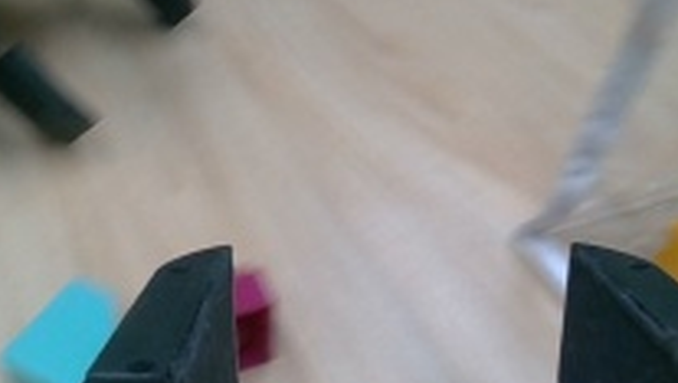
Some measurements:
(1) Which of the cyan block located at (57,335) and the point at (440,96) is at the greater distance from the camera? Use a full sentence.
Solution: Of the cyan block located at (57,335) and the point at (440,96), the more remote from the camera is the point at (440,96).
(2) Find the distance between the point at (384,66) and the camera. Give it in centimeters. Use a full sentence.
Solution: The estimated depth of the point at (384,66) from the camera is 34.8 centimeters.
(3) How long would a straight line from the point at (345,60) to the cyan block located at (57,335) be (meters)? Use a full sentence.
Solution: Measured in 3D, the distance from the point at (345,60) to the cyan block located at (57,335) is 0.204 meters.
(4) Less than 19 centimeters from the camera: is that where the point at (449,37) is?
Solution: Nope.
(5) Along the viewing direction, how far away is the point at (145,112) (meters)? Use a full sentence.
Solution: The camera sees the point at (145,112) at a depth of 0.308 meters.
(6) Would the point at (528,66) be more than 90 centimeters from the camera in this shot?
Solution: Nope.
